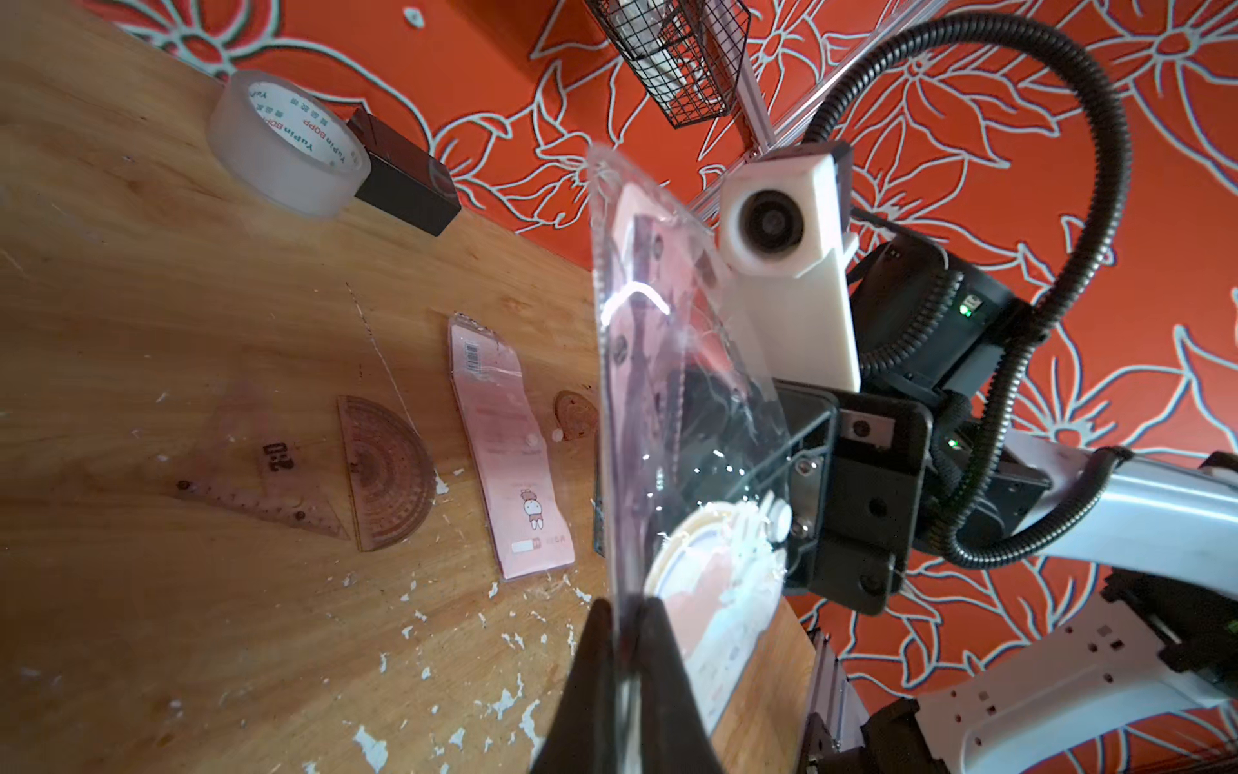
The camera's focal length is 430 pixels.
measured distance the tape roll near (277, 138) to the pink ruler set pouch near (530, 533)	32.9 centimetres
the tape roll near (277, 138) distance from viewpoint	31.1 centimetres
the pink ruler set pouch near (530, 533) depth value	34.3 centimetres
the pink ruler set pouch near (530, 533) max extent	22.3 centimetres
